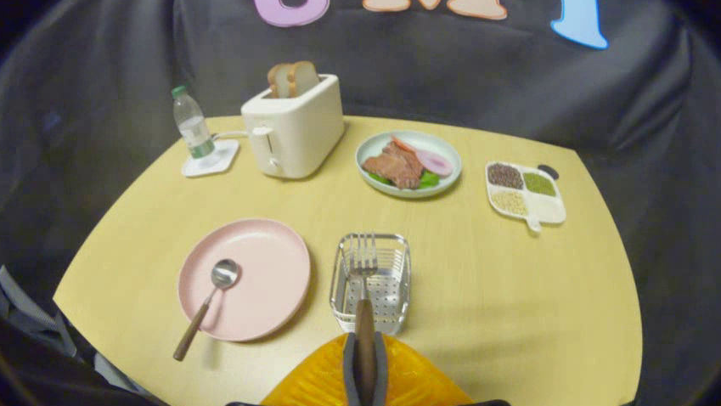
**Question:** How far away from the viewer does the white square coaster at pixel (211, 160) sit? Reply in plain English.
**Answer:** Relative to the camera, the white square coaster at pixel (211, 160) sits at a depth of 23.7 inches.

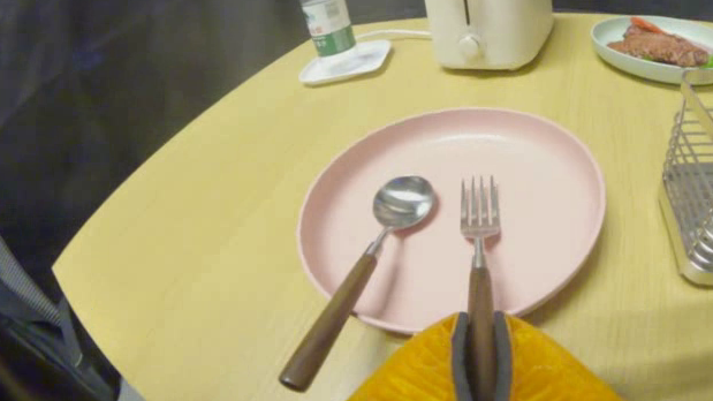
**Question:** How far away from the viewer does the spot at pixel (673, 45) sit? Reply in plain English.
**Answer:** Relative to the camera, the spot at pixel (673, 45) sits at a depth of 10.4 inches.

